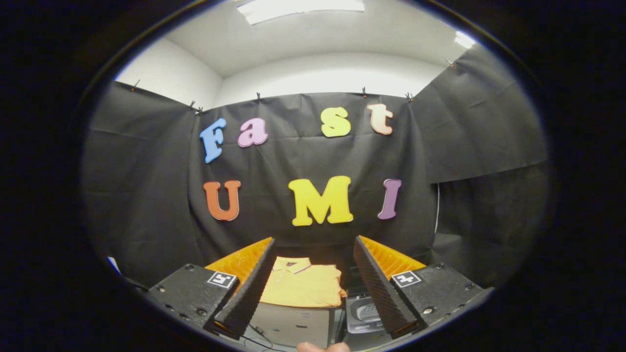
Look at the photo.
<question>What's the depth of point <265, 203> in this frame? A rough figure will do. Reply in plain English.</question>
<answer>Maybe 92 centimeters.</answer>
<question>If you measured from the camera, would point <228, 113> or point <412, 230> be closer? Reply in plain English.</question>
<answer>point <412, 230></answer>
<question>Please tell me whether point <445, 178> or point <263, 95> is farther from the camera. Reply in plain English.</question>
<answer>My answer is point <263, 95>.</answer>
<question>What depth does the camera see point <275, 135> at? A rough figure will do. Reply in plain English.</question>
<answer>It's roughly 94 centimeters from the lens.</answer>
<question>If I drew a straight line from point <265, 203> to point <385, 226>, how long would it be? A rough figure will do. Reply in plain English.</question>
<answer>Just about 76 centimeters.</answer>
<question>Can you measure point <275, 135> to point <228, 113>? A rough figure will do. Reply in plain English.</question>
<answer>About 49 centimeters.</answer>
